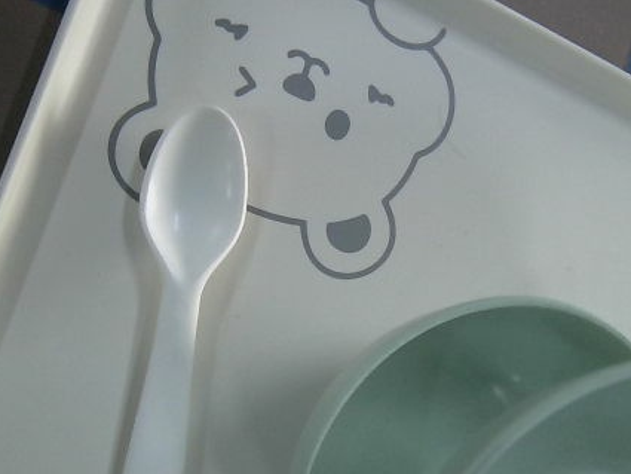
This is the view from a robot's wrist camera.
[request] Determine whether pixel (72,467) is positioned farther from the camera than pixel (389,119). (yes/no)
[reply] No
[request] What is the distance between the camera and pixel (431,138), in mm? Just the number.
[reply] 253
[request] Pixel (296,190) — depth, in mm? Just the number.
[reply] 238
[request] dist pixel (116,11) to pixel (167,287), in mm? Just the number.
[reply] 88
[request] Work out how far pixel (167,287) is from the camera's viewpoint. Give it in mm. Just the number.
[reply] 218
